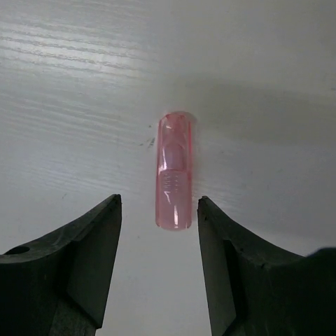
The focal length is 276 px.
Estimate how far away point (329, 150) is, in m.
0.18
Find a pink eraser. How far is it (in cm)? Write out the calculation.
Pixel: (174, 171)
Edge pixels: (156, 170), (192, 170)
Size in pixels = 192 - 156 = 36 px
Real size: about 2.5 cm
Distance from the camera = focal length * real size / size in pixels = 276 * 2.5 / 36 = 19.2 cm
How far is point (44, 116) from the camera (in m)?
0.19
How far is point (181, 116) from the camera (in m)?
0.17
